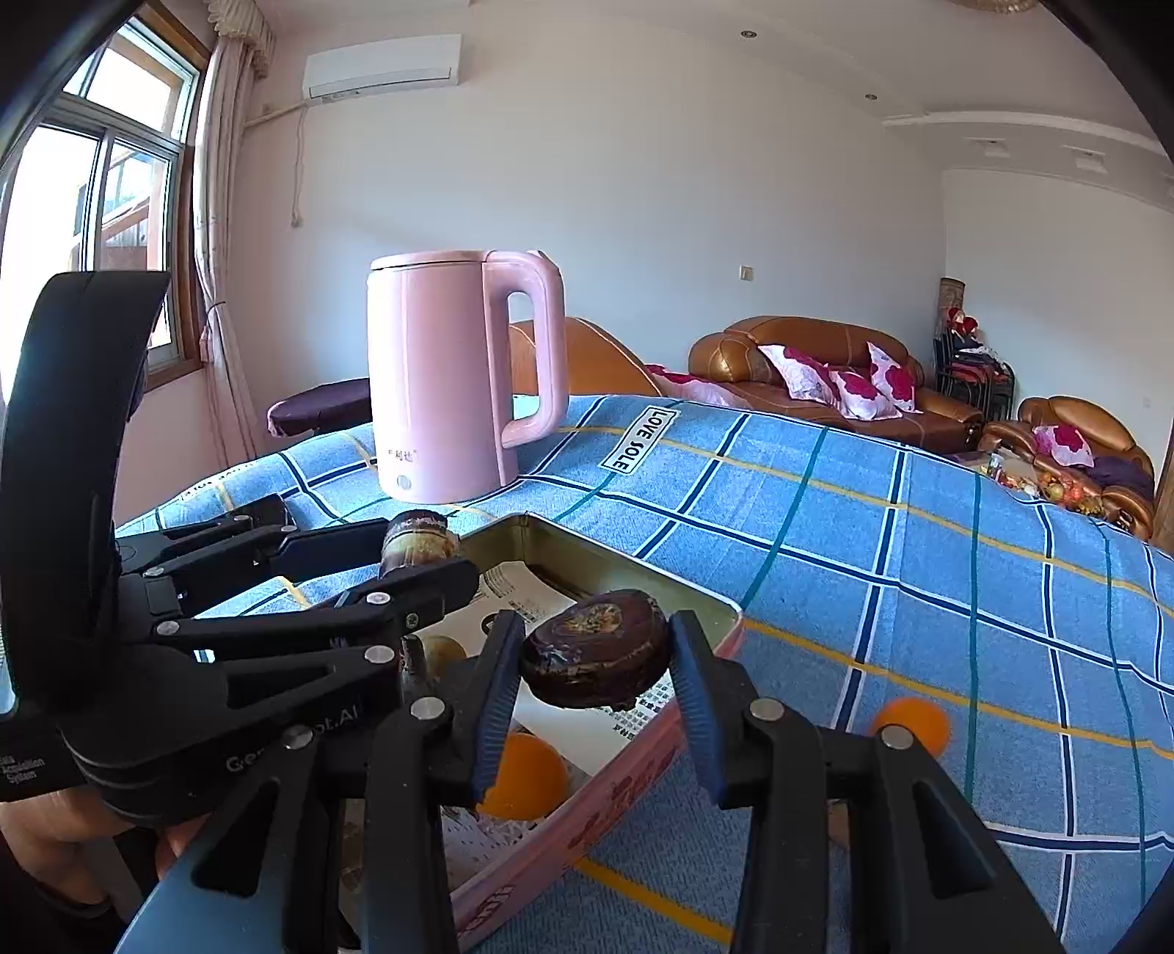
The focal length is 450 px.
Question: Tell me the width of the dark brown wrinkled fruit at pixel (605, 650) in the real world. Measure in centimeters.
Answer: 3.8

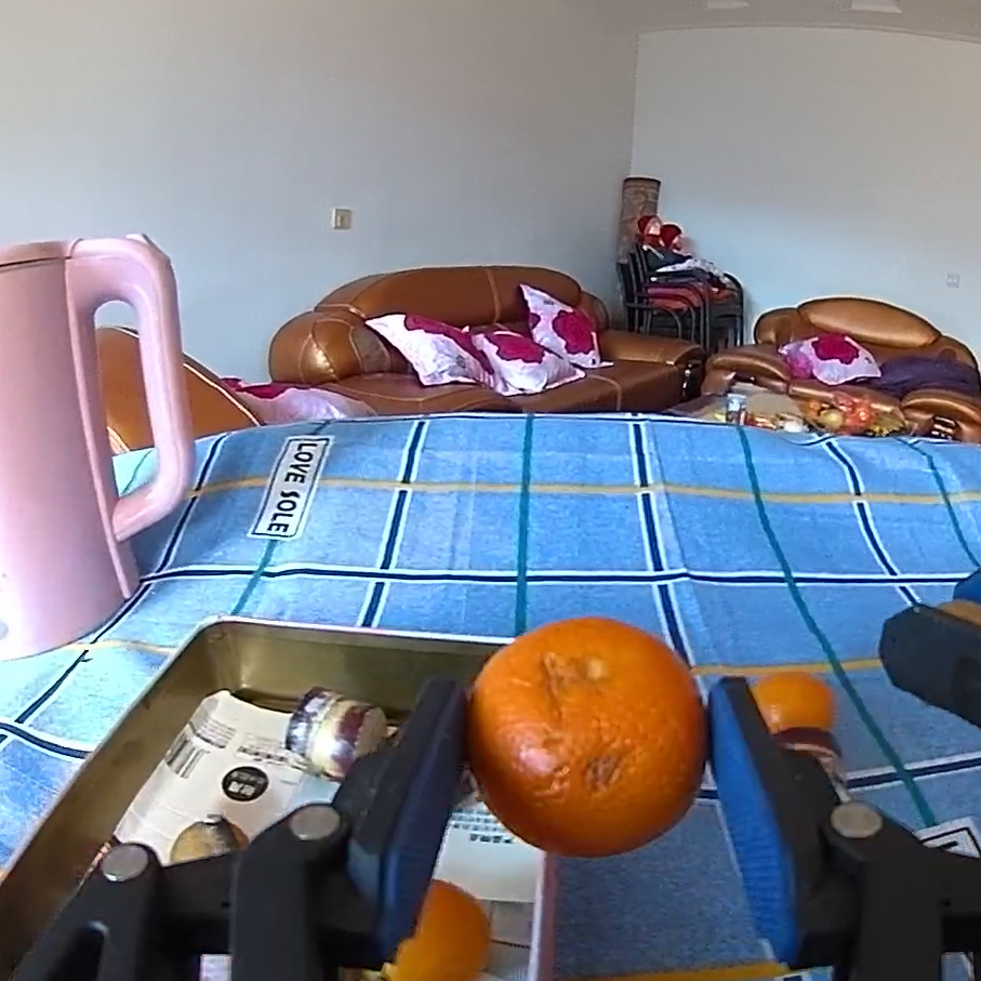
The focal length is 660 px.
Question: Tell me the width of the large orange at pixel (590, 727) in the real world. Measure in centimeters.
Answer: 4.1

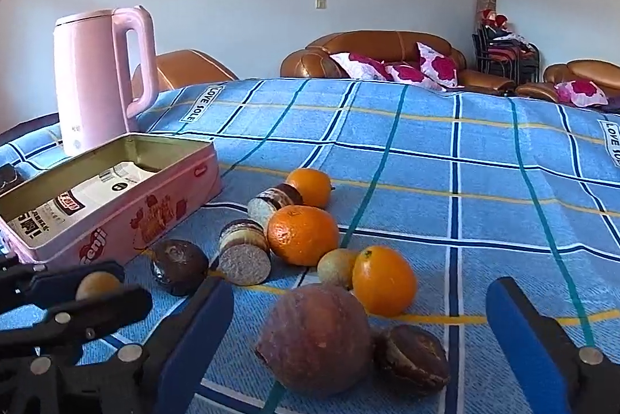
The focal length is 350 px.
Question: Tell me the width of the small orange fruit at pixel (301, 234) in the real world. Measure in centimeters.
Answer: 4.5

